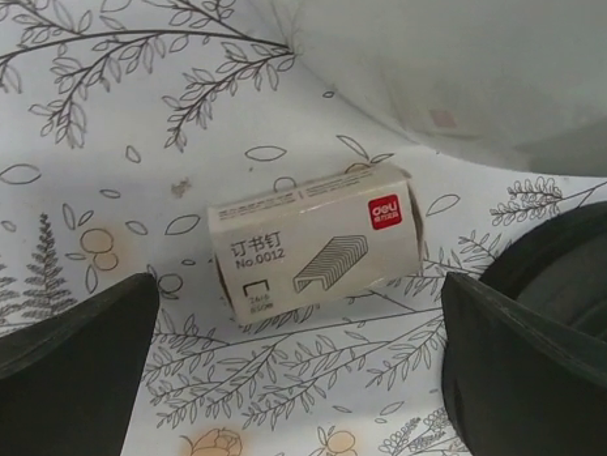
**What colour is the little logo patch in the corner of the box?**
Red with white lettering

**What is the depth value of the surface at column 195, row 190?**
about 14.6 cm

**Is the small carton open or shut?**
The carton appears to be shut.

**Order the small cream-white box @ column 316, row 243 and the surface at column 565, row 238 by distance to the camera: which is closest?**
the small cream-white box @ column 316, row 243

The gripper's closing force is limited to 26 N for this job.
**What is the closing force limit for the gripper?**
26 N

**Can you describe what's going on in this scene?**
A small box of Deli staples rests on a white surface patterned with leafy sprigs. Dark gripper fingers reach in from the lower left and right, on either side of the box. A large pale object fills part of the top right, and a dark rounded object sits at the right edge.

